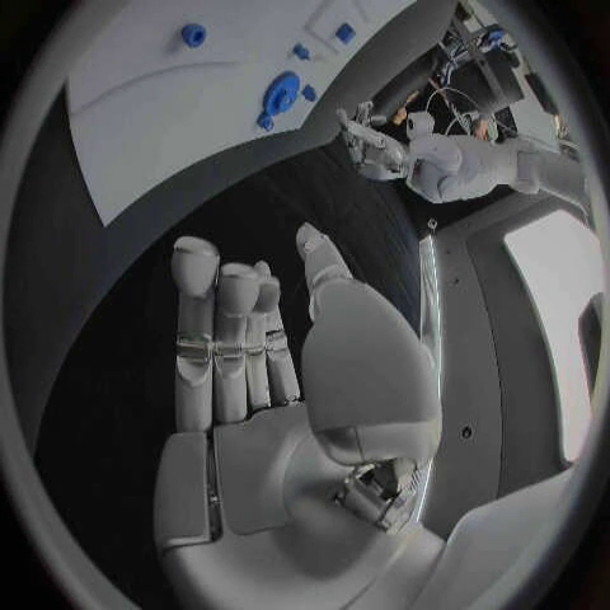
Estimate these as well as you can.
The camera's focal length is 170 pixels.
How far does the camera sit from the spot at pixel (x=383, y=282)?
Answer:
1.106 meters
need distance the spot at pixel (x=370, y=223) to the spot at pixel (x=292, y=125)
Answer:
1.095 meters
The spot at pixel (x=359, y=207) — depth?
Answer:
1.141 meters
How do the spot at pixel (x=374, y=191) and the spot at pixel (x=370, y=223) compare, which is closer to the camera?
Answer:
The spot at pixel (x=370, y=223)
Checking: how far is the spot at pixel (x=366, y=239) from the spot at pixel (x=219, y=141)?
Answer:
1.096 meters
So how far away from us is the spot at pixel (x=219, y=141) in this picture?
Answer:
0.167 meters
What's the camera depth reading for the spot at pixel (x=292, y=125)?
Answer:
0.274 meters
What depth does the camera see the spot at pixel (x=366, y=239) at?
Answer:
1.092 meters
